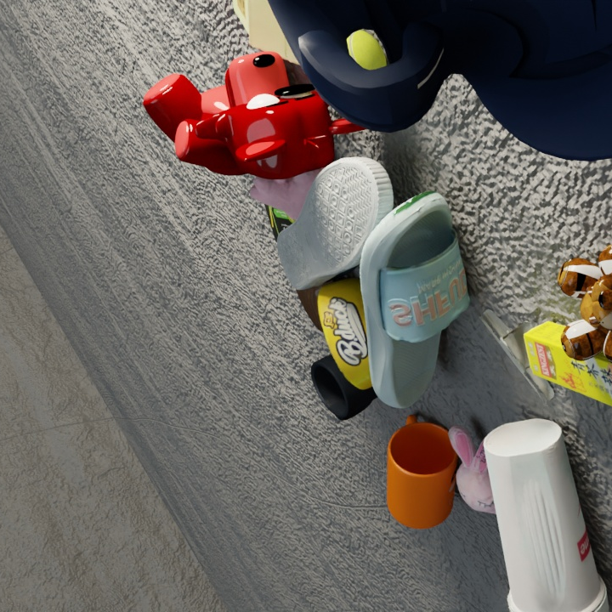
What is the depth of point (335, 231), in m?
0.719
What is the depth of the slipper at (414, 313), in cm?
71.6
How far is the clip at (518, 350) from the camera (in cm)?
69.1
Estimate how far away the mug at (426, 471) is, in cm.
89.3
